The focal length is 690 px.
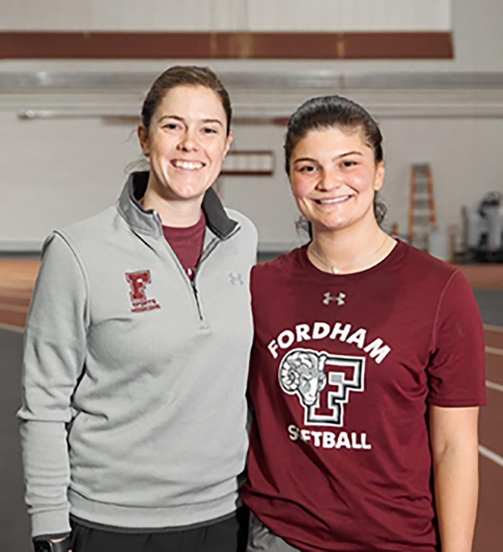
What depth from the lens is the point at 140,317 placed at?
1.80 meters

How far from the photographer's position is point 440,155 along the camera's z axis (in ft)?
56.3

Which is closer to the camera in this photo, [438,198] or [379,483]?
[379,483]

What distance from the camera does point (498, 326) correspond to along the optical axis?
344 inches

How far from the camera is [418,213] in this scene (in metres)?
17.2

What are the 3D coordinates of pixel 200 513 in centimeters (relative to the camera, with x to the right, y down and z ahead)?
(-14, 64, 188)

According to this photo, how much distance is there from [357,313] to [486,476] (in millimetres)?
2907

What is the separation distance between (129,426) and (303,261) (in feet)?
2.11

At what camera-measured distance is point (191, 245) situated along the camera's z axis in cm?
199

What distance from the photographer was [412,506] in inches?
68.3

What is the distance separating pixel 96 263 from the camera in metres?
1.79

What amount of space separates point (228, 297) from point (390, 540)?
0.74m

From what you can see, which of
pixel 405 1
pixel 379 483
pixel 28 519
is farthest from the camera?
pixel 405 1

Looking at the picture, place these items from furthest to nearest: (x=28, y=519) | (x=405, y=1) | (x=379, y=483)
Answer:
(x=405, y=1), (x=28, y=519), (x=379, y=483)

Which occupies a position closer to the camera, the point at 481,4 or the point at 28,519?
the point at 28,519

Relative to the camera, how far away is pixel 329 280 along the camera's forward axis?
1827mm

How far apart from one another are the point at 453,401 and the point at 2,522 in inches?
113

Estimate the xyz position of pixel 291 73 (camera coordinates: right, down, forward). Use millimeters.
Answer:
(953, -4776, 16375)

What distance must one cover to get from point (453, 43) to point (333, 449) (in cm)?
1718

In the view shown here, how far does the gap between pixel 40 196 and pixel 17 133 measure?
169 centimetres

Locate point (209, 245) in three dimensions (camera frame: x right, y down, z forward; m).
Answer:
(-0.12, -0.09, 1.98)

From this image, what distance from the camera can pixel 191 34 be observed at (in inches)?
666

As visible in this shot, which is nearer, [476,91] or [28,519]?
[28,519]
